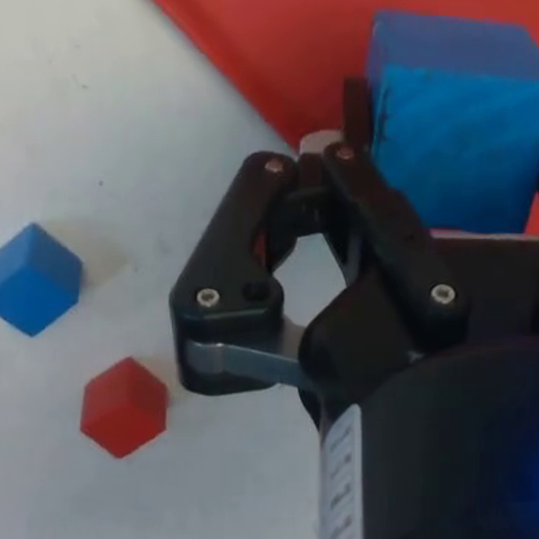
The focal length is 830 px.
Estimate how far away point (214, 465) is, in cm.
44.4
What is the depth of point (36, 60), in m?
0.320
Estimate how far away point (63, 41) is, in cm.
31.8
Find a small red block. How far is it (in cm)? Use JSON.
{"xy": [122, 405], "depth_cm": 37.3}
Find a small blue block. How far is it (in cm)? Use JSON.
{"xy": [32, 281], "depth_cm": 33.4}
